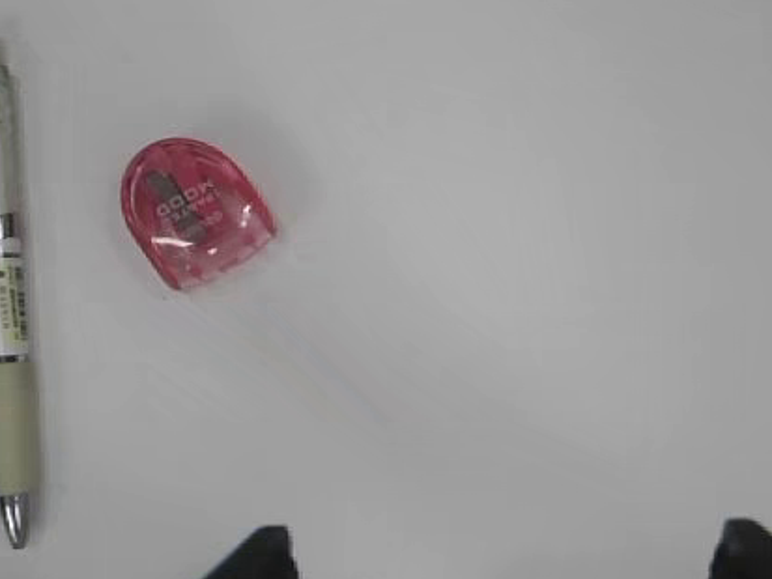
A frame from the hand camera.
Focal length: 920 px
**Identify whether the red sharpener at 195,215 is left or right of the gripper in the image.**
left

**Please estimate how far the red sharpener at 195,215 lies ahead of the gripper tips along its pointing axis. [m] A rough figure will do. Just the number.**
0.17

